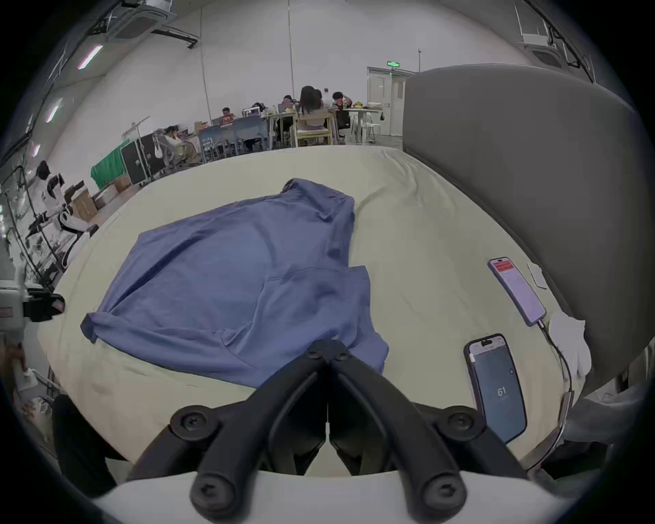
- Estimate depth: the spot at (x=334, y=322). Answer in inches. Tell me briefly.
- Somewhere near 9.4 inches.
- Check whether the spot at (x=405, y=333) lies at a greater depth than the spot at (x=268, y=106).
- no
- Estimate the distance between the camera and the spot at (x=409, y=178). Answer in inches. Tell me briefly.
- The depth is 25.1 inches.
- Which is the far one, the spot at (x=413, y=346) or the spot at (x=434, y=143)? Tell me briefly.
- My answer is the spot at (x=434, y=143).
- So how far away from us is the spot at (x=277, y=226) in this picture in inches? Tell me briefly.
- It's roughly 16.0 inches from the lens.
